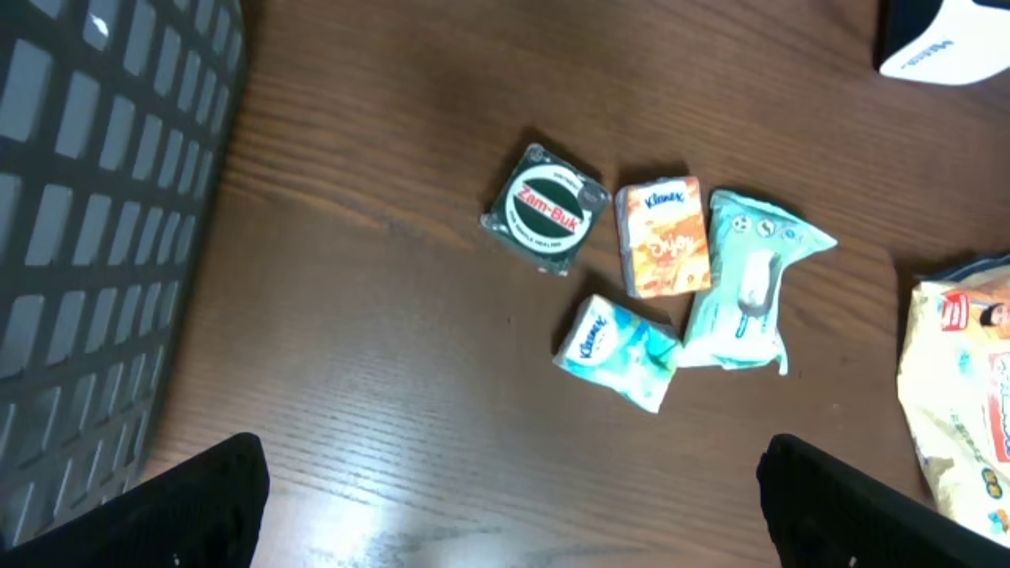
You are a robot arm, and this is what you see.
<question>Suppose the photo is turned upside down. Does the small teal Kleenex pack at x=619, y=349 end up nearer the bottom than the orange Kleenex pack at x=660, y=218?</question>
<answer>no</answer>
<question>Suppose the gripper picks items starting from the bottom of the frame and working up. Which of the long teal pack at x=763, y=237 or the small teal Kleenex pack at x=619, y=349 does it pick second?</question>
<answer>the long teal pack</answer>
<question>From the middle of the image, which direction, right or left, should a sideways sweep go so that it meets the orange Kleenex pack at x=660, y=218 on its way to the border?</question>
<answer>right</answer>
